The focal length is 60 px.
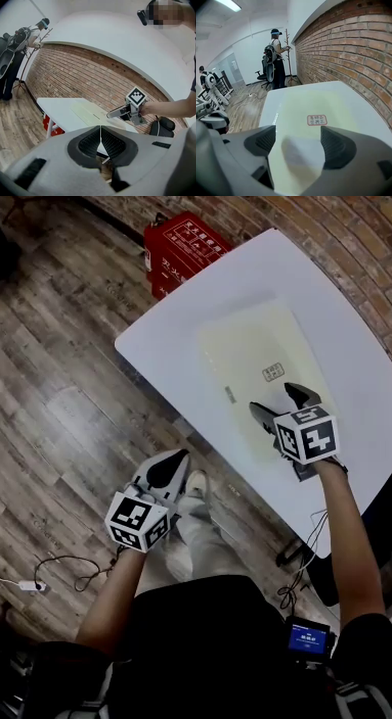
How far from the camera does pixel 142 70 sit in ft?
1.82

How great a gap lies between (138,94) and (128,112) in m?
0.09

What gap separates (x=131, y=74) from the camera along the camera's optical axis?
0.71 meters

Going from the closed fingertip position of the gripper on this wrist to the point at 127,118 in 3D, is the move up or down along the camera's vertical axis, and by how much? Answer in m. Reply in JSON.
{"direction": "down", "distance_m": 0.050}

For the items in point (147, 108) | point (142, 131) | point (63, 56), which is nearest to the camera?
point (147, 108)

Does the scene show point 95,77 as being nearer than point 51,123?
No

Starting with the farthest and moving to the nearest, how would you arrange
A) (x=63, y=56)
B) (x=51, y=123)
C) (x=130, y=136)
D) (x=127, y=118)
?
(x=63, y=56) → (x=51, y=123) → (x=127, y=118) → (x=130, y=136)

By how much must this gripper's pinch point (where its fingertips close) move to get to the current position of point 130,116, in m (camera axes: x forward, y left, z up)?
(0.126, -0.136, -0.033)

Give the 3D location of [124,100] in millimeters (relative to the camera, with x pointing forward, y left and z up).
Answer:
(722, -346, -39)

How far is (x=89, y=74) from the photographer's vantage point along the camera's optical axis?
78.8 centimetres

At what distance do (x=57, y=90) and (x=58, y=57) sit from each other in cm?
68.1

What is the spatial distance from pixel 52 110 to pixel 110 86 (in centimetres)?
68.5

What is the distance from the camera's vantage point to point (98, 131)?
0.09 meters

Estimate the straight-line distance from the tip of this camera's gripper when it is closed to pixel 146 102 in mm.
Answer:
228

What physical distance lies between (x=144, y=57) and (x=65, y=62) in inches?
48.53

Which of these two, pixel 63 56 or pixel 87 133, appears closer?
pixel 87 133

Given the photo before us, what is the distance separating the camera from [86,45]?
2.186ft

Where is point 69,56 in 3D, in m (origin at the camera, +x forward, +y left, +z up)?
(0.841, 0.513, 0.732)

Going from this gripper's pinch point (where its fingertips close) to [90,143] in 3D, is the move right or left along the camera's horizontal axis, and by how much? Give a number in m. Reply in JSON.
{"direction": "left", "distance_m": 0.022}

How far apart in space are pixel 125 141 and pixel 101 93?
71.6cm

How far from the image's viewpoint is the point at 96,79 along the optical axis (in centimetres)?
77.3

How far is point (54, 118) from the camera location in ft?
0.57

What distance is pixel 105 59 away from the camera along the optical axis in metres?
0.76

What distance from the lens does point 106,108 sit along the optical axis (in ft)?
2.47

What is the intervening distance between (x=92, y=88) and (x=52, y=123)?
0.60 meters

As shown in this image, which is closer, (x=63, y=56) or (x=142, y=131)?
(x=142, y=131)

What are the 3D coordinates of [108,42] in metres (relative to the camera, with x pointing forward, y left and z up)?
(0.606, -0.141, 0.760)
